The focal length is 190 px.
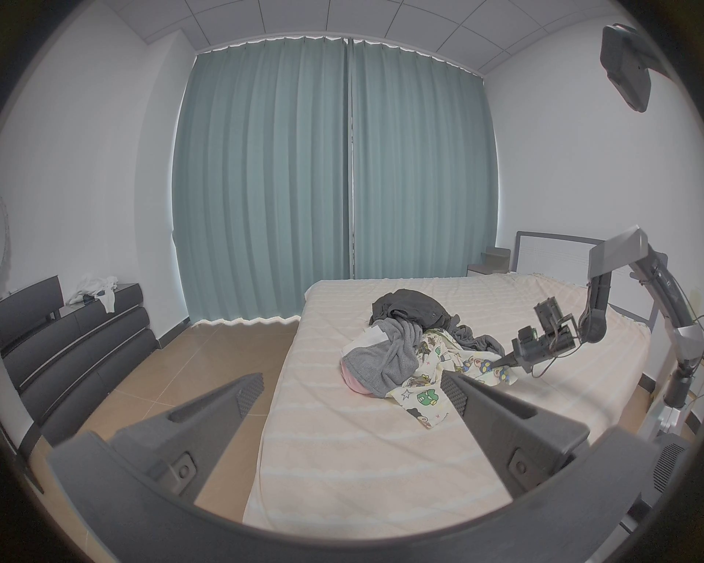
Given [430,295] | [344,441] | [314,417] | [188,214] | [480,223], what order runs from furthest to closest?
[480,223]
[188,214]
[430,295]
[314,417]
[344,441]

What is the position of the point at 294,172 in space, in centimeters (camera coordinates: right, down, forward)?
(-46.9, -89.1, 139.7)

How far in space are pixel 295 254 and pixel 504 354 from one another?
1538mm

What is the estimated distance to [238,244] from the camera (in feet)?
4.869

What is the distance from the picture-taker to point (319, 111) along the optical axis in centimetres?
127.3

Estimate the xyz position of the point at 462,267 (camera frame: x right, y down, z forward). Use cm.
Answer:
(121.7, -14.9, 189.8)

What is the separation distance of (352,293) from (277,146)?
1.354 meters

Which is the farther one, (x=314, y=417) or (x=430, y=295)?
(x=430, y=295)

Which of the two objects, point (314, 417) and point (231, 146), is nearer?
point (314, 417)

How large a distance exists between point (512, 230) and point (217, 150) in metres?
2.958

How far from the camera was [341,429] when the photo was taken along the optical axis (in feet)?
1.024

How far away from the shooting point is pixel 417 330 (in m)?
0.492

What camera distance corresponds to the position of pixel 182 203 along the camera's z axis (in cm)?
127.3

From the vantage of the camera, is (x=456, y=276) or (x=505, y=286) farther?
(x=456, y=276)

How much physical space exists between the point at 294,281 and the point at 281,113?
4.922 feet

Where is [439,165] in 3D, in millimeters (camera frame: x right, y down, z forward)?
(845, -1111, 1550)

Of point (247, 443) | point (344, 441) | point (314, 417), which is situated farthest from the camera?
point (247, 443)

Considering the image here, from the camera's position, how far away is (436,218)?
5.543 feet

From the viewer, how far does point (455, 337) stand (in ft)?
1.726

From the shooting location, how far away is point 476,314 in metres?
0.793

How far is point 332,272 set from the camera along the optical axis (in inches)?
65.04

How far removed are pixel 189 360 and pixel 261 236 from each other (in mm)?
1140

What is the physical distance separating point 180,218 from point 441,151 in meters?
2.528
